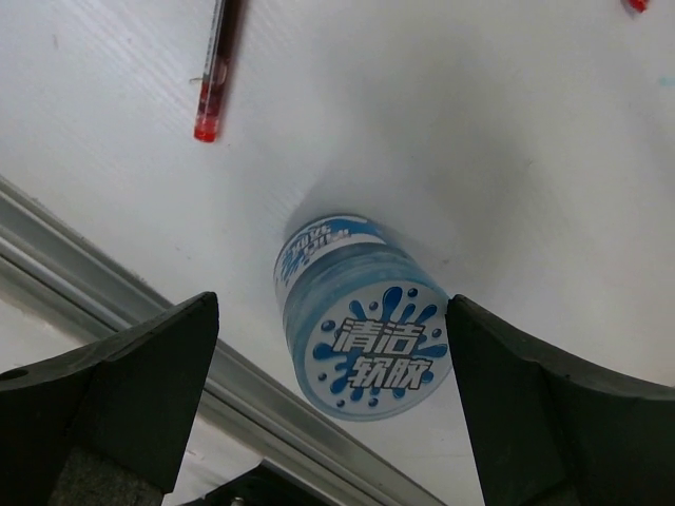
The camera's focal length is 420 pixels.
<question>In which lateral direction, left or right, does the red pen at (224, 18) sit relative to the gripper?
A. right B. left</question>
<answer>B</answer>
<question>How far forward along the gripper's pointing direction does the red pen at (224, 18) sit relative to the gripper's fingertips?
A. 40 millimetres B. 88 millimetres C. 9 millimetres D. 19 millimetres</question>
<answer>B</answer>
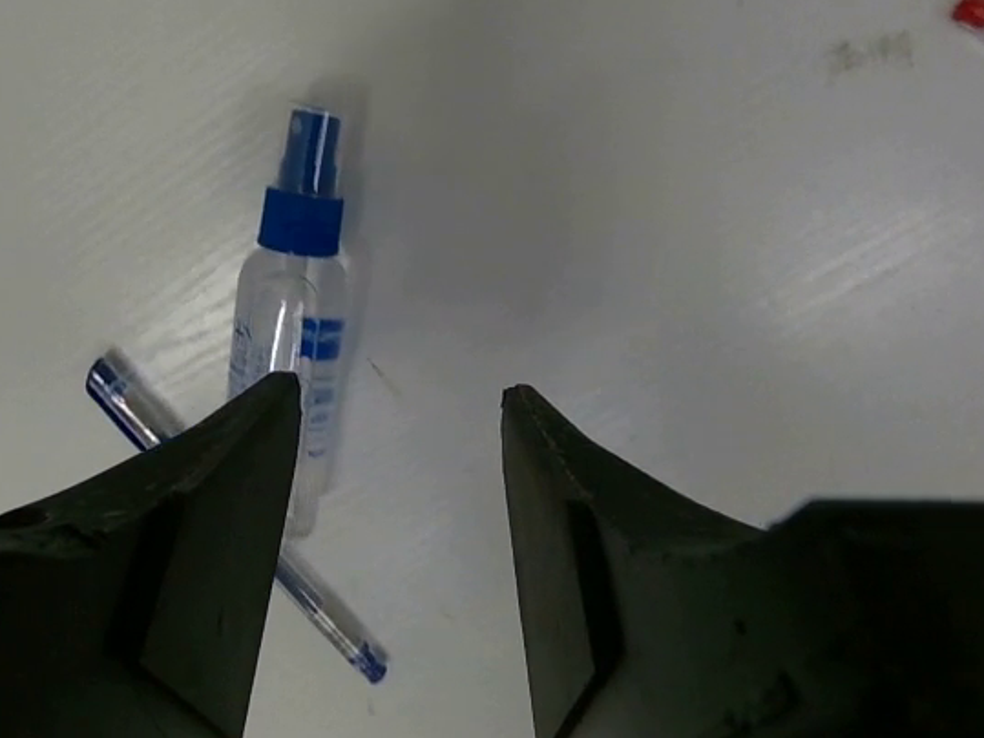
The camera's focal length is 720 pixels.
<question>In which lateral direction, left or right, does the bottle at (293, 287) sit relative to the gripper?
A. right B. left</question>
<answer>B</answer>
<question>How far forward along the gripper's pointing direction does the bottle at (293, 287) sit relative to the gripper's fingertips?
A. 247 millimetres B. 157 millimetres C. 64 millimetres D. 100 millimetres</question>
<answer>C</answer>
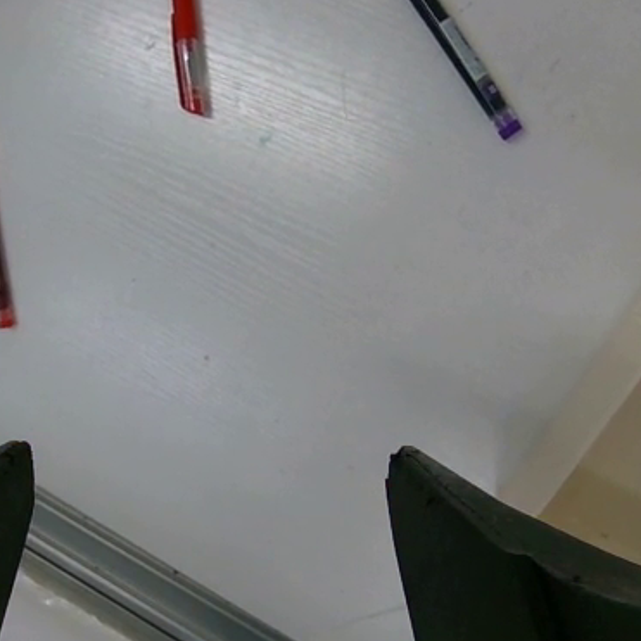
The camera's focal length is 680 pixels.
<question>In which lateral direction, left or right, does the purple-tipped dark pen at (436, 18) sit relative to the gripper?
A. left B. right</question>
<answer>B</answer>
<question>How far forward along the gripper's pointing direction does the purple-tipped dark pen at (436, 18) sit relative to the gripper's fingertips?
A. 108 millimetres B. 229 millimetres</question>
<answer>B</answer>
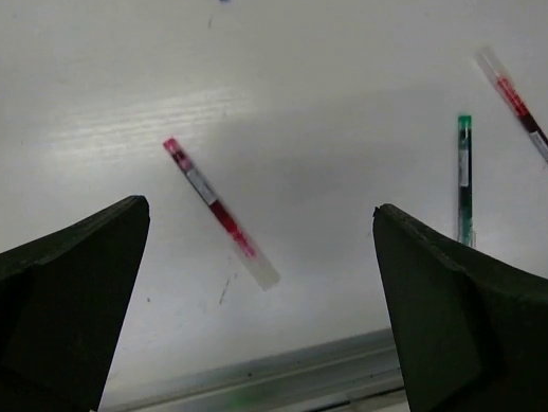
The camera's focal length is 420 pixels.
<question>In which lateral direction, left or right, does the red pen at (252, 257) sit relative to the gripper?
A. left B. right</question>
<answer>A</answer>
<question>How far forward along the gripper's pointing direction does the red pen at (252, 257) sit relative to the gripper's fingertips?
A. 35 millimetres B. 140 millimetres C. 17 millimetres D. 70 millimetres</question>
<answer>D</answer>
